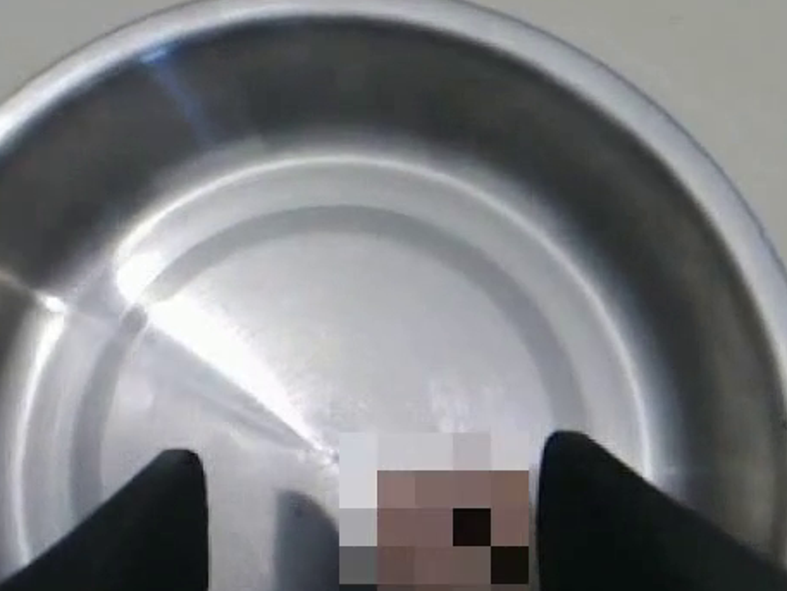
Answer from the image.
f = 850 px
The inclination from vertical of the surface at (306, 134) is 30 deg.
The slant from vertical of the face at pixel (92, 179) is 17 deg.
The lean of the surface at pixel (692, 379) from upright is 19 deg.
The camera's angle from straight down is 14 deg.
